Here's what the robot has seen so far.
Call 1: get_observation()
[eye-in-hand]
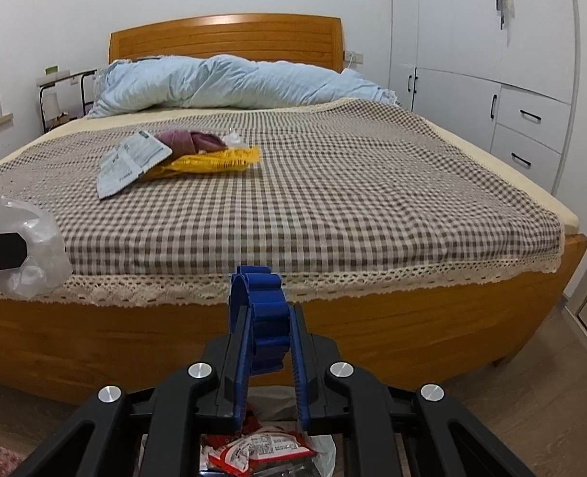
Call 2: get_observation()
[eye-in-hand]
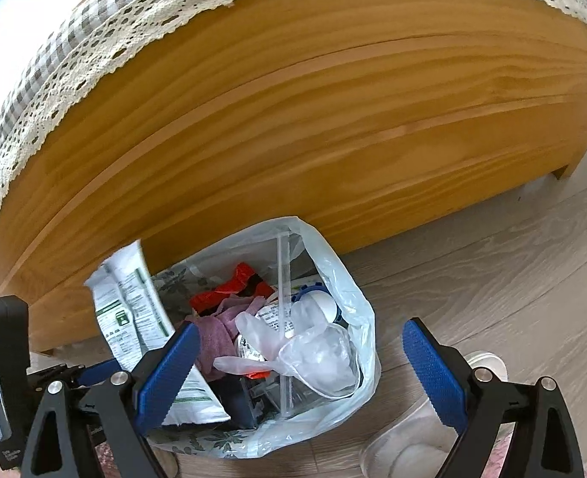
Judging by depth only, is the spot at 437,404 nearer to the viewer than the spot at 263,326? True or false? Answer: true
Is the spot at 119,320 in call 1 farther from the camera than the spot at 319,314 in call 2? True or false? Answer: true
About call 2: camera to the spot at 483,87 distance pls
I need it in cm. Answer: around 15.4 cm
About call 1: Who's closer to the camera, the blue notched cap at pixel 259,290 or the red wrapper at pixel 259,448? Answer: the blue notched cap
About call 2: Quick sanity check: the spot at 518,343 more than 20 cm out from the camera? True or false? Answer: true
